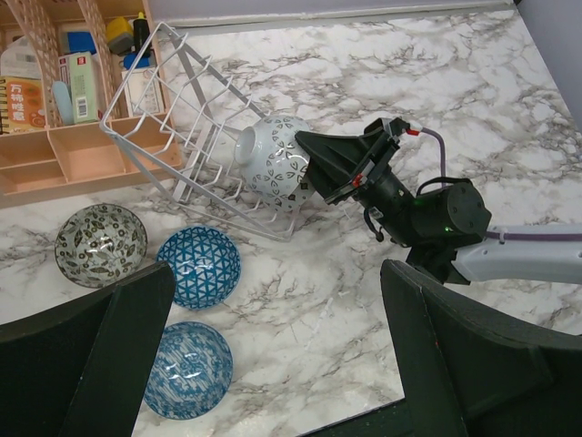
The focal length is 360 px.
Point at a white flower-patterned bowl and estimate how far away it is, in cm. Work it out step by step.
Location: (274, 164)
Opposite edges: (239, 164), (309, 161)
Span in pixels = sqrt((309 - 239)**2 + (164 - 161)**2) = 70 px
Actual span ~ 8.6 cm
Distance = focal length * actual span / span in pixels = 360 * 8.6 / 70 = 44.2 cm
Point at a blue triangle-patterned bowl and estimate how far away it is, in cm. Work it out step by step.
Location: (198, 266)
Opposite edges: (186, 227), (218, 304)
Span in pixels = sqrt((218 - 186)**2 + (304 - 227)**2) = 83 px
Actual span ~ 11.8 cm
Distance = focal length * actual span / span in pixels = 360 * 11.8 / 83 = 51.2 cm
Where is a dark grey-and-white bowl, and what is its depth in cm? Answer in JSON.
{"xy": [101, 244], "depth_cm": 52.2}
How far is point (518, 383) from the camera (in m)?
0.060
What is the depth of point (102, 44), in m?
0.556
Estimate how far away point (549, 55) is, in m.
0.819
